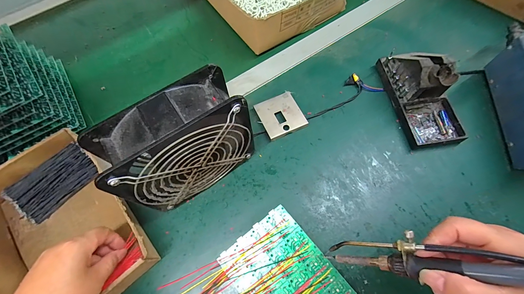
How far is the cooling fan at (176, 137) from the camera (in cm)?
28.2
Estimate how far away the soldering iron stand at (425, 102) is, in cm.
34.9
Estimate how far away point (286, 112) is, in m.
0.371
